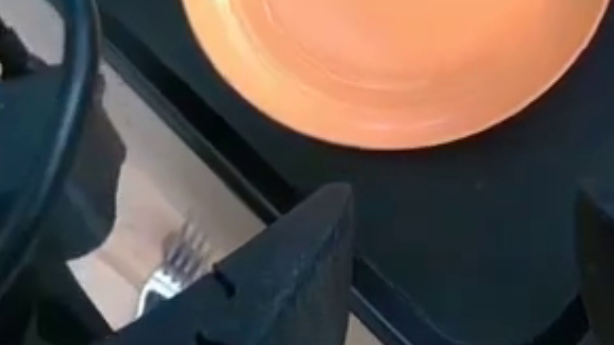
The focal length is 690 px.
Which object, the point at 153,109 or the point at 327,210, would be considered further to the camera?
the point at 153,109

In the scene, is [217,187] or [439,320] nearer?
[439,320]

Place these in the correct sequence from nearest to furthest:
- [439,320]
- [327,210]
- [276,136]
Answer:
1. [327,210]
2. [439,320]
3. [276,136]

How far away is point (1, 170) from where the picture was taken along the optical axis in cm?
18.5

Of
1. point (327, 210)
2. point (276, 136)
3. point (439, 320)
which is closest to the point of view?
point (327, 210)

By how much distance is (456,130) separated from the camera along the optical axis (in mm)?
350

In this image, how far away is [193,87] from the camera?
1.380ft

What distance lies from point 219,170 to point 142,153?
5.8cm

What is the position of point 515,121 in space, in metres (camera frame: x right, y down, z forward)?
(0.117, -0.028, 0.374)

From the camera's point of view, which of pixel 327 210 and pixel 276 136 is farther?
pixel 276 136

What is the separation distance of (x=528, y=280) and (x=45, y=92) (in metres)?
0.266

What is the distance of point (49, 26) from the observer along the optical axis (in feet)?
1.474

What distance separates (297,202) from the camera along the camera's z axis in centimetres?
39.7

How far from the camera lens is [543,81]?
0.342m

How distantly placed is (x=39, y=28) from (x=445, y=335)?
12.24 inches

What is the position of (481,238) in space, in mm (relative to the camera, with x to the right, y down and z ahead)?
(96, 36, 372)

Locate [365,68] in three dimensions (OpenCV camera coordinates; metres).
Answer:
(0.034, -0.060, 0.391)

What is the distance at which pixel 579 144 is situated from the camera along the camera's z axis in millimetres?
364

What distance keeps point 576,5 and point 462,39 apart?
6.6 centimetres

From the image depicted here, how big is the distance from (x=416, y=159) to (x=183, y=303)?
323 mm

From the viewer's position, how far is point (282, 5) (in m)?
0.407

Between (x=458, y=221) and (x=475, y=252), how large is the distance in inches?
0.76

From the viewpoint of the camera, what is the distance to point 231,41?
0.396 m
